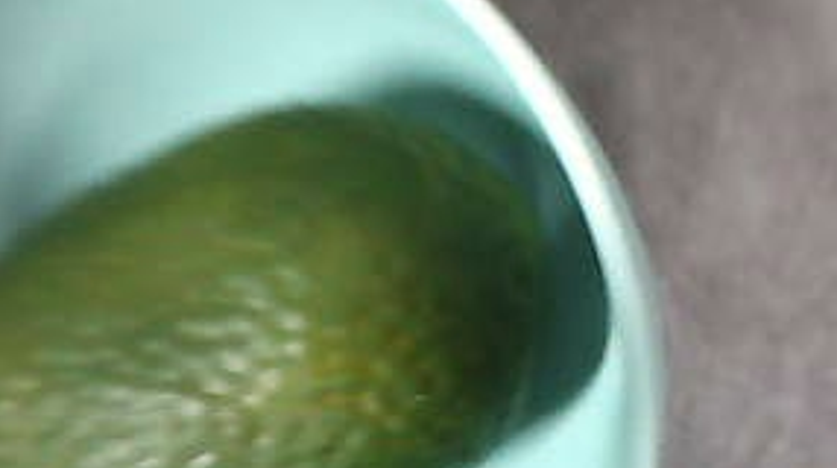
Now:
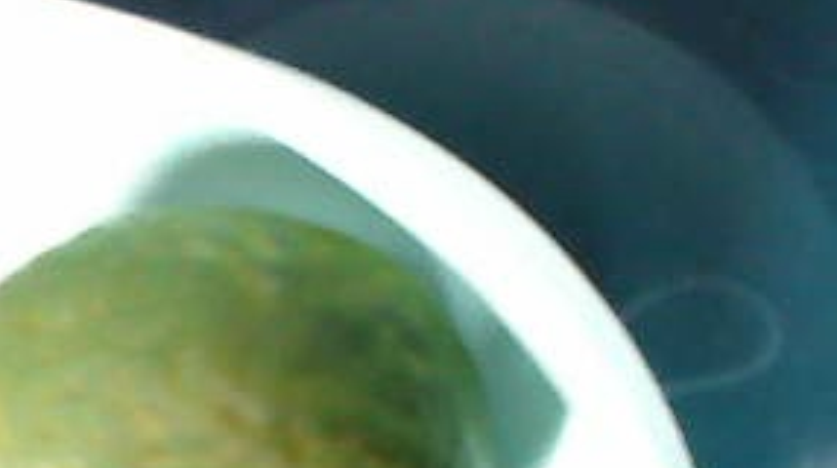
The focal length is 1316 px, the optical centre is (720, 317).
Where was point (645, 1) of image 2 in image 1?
out of view
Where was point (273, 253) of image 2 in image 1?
moved
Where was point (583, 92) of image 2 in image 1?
out of view
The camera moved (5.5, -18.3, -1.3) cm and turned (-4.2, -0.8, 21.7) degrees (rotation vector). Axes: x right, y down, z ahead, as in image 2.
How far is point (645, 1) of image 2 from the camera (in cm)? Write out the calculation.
In image 1: out of view, so can't triangulate
Depth by eye ≈ 13.9 cm
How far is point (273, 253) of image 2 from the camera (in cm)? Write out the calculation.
In image 1: it moved, so can't triangulate
Depth by eye ≈ 12.3 cm
